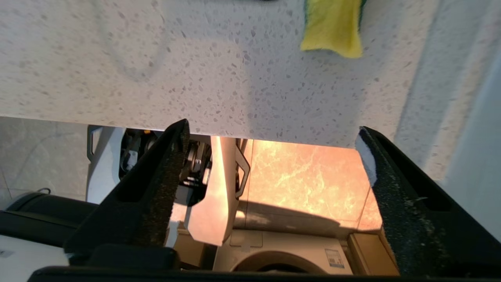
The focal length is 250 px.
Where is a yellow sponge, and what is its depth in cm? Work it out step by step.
Location: (333, 15)
Endpoints: (305, 29), (358, 29)
Apparent span = 358 - 305 = 53 px
Physical span ≈ 3.5 cm
Distance from the camera = focal length × physical span / apparent span = 250 × 3.5 / 53 = 16.5 cm
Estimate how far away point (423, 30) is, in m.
0.180
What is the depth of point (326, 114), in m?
0.205
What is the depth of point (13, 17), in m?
0.178
